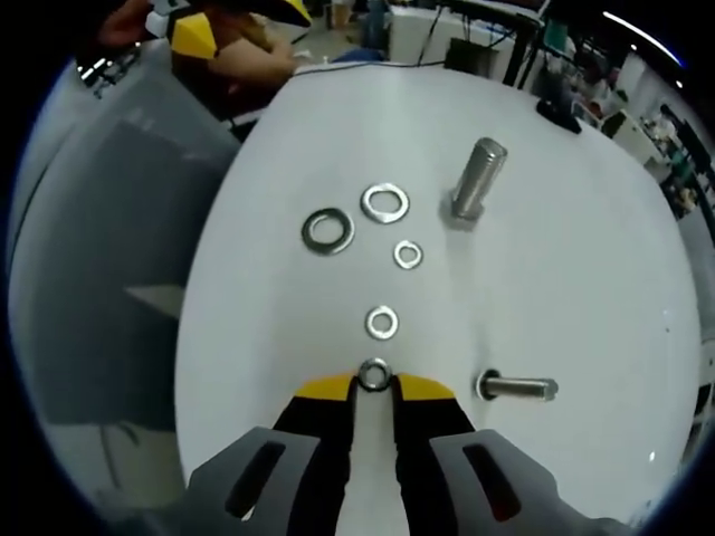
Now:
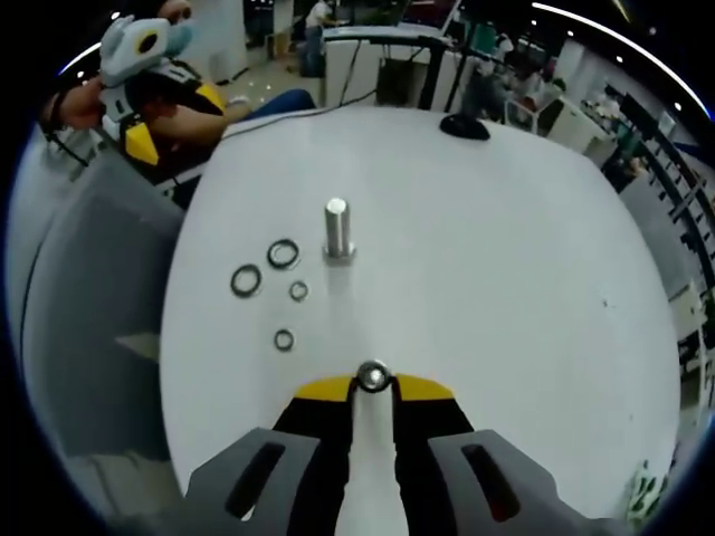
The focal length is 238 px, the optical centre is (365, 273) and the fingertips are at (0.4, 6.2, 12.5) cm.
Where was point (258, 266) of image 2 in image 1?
[345, 213]
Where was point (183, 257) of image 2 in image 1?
[232, 192]
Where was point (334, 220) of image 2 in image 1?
[481, 166]
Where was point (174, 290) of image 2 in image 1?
[214, 233]
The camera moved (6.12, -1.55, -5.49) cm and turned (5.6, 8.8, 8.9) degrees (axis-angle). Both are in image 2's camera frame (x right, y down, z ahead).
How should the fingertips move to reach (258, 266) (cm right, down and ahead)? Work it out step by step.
Match in image 1: (345, 213)
Lens distortion: too large to triangulate
Depth ≈ 21.9 cm
Right of the camera ≈ -10.6 cm
Down from the camera ≈ -0.7 cm
From the fingertips = (right, down, depth) - fingertips = (-10.6, -0.7, 21.9) - (0.4, 6.2, 12.5) = (-11.0, -6.9, 9.4) cm
Between the fingers? no
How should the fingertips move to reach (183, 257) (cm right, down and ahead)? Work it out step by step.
Match in image 1: (232, 192)
Lens distortion: too large to triangulate
Depth ≈ 22.0 cm
Right of the camera ≈ -21.4 cm
Down from the camera ≈ -1.9 cm
From the fingertips = (right, down, depth) - fingertips = (-21.4, -1.9, 22.0) - (0.4, 6.2, 12.5) = (-21.8, -8.1, 9.5) cm
Between the fingers? no
